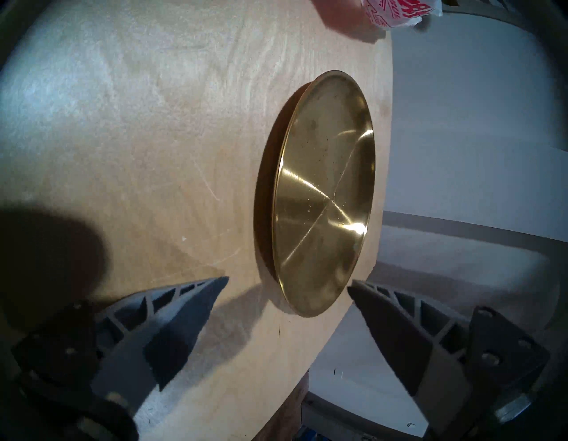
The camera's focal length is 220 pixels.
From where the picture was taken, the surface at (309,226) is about 18.5 centimetres away.
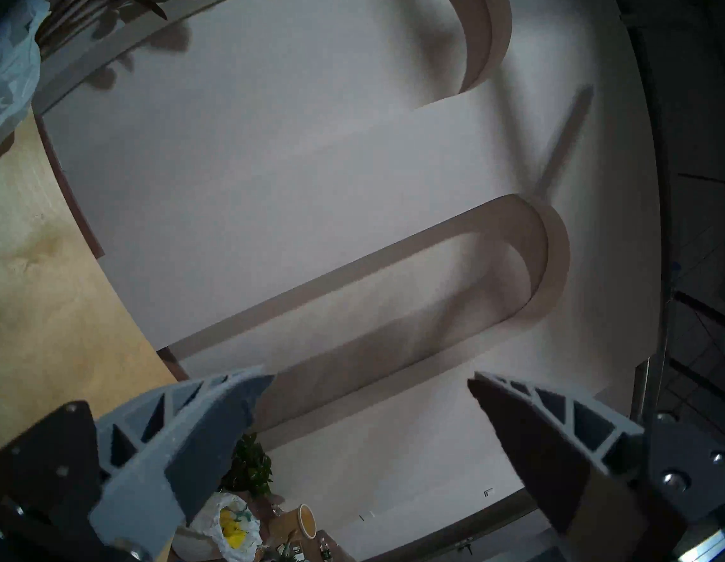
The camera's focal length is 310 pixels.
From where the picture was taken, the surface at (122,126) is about 122.1 centimetres away.
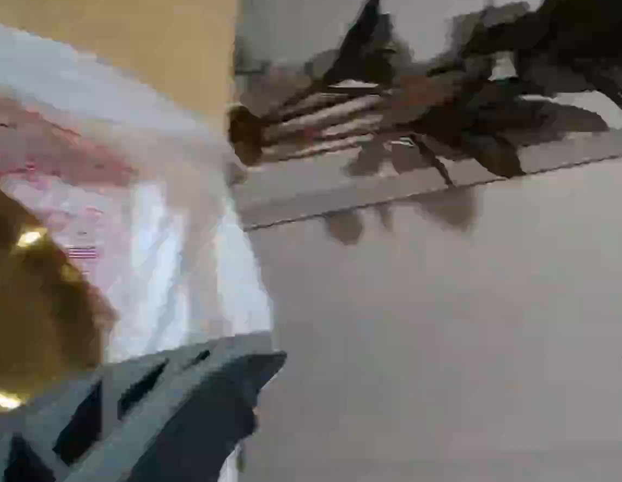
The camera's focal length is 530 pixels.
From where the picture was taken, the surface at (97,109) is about 33.1 centimetres away.
